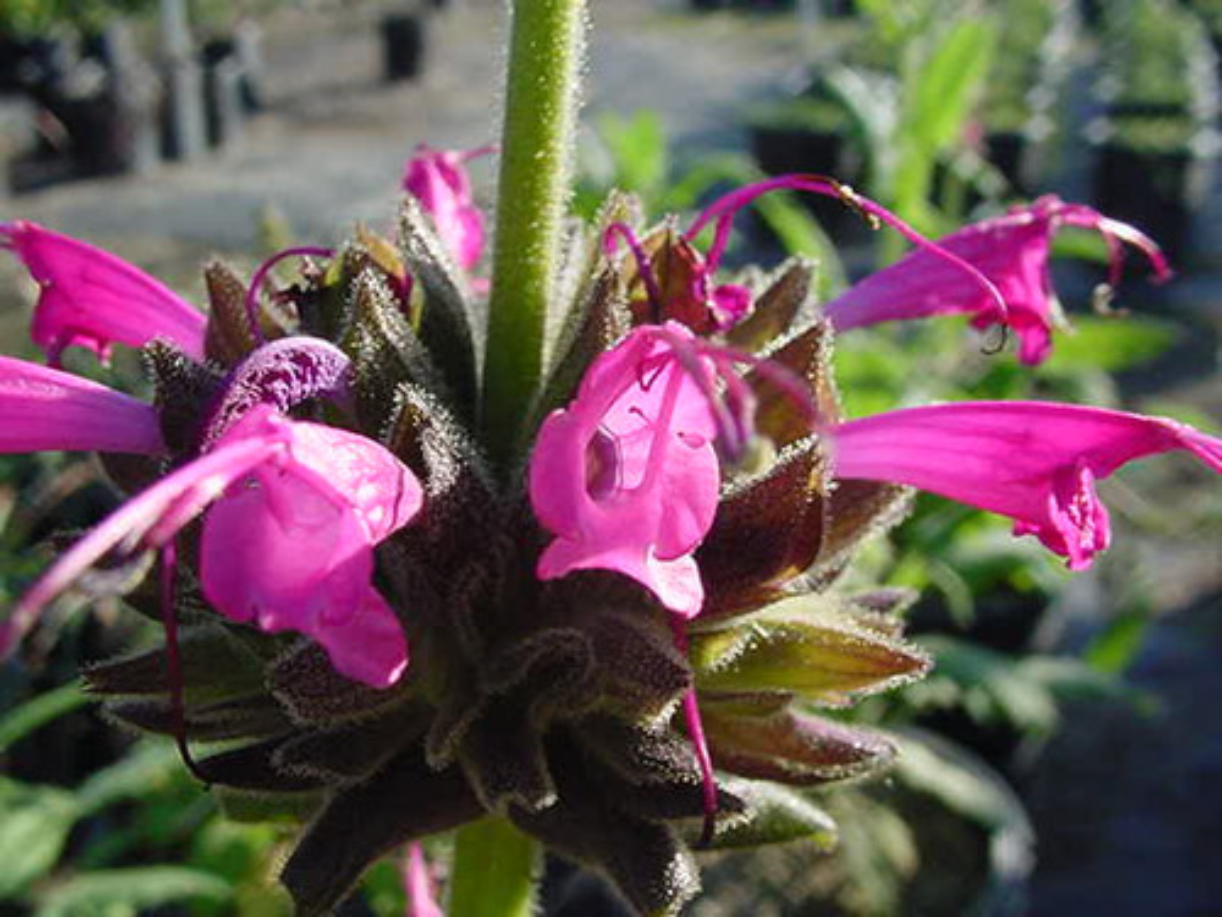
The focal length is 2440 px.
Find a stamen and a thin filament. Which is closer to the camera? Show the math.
Stamen: pixel (829, 191), depth ≈ 17.4 cm
Thin filament: pixel (174, 659), depth ≈ 14.4 cm
Compare the depths: 14.4 < 17.4
Closer: thin filament
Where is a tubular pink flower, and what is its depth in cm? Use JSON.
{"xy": [1000, 265], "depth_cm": 19.2}
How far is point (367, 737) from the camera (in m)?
0.164
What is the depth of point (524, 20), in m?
0.162
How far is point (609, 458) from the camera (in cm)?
15.5
